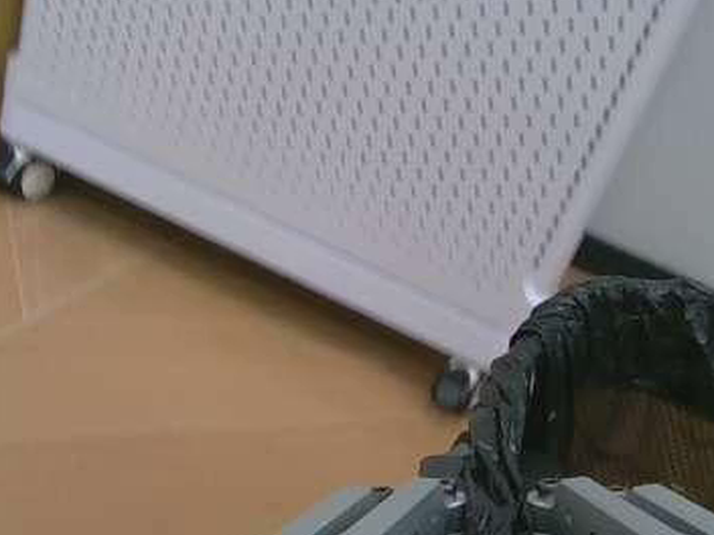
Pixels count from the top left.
How do pixel column 293, row 361 and pixel column 633, row 242 compare, which is closer to the camera? Answer: Should be pixel column 293, row 361.
How far from the camera would you say pixel column 272, row 355 is? Answer: Around 74.5 centimeters.
In this image, which is closer: pixel column 641, row 163 or pixel column 510, row 45? Answer: Pixel column 510, row 45 is in front.
